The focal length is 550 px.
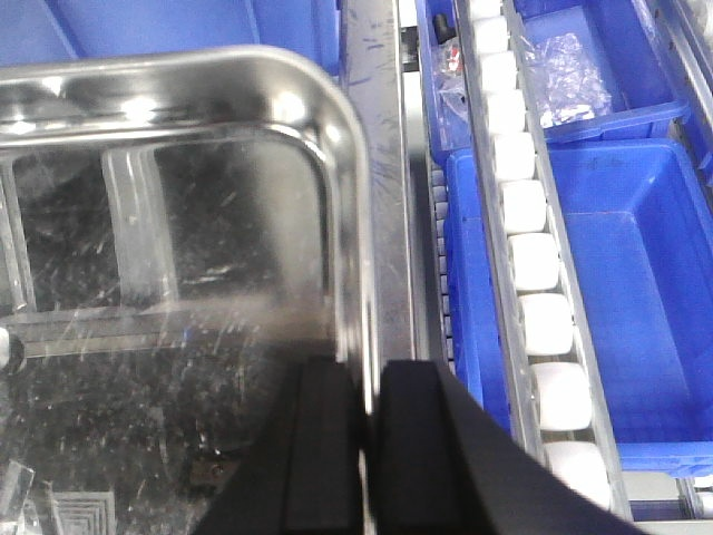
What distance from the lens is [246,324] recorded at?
0.545 feet

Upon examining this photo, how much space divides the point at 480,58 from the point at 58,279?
310mm

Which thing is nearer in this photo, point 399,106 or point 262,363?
point 262,363

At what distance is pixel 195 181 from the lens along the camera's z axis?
183 millimetres

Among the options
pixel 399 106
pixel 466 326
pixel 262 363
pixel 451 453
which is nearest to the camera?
pixel 451 453

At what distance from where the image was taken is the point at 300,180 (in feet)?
0.60

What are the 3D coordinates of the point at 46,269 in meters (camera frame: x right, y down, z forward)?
(-0.101, 0.006, 0.182)

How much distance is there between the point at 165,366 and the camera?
168 millimetres

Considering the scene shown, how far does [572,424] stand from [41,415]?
0.687ft

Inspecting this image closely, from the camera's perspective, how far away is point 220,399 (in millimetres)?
171

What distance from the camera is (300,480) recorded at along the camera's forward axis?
0.08 metres

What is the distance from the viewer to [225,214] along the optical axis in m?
0.18

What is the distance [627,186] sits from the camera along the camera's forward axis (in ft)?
2.77

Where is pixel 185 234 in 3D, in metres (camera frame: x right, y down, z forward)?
(-0.055, -0.005, 0.178)

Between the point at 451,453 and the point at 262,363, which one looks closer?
the point at 451,453

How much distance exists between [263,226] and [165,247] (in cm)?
3.5

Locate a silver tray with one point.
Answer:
(168, 223)

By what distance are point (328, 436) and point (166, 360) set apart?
0.09m
